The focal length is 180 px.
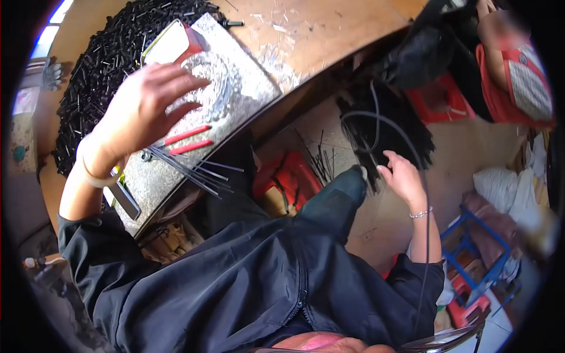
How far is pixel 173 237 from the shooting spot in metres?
1.189

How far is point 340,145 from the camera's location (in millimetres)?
1034

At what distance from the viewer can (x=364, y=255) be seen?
125.1cm

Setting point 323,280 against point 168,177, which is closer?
point 323,280

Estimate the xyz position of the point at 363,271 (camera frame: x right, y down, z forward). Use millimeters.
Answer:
(130, 166, 248)

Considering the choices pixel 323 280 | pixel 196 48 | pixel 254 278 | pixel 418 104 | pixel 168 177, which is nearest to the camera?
pixel 254 278

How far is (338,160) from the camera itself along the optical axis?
3.497ft

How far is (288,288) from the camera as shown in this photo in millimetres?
190

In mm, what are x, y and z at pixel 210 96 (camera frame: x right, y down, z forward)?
(-128, -129, 271)

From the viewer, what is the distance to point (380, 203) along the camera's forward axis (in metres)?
1.119

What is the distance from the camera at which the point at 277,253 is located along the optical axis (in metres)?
0.240

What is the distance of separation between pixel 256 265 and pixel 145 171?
35.0 centimetres

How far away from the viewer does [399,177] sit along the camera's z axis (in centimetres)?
32.4

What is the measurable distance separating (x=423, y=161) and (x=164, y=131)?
137.9 cm

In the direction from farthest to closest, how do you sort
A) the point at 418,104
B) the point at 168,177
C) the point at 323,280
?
the point at 418,104
the point at 168,177
the point at 323,280

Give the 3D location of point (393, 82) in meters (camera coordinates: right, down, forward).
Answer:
(0.222, -0.184, 0.289)

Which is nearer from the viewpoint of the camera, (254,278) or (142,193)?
(254,278)

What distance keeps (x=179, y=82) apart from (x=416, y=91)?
42.45 inches

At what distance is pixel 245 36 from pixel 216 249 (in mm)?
374

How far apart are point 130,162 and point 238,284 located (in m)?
0.425

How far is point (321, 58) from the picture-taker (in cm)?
26.5

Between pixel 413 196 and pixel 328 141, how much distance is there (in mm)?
777
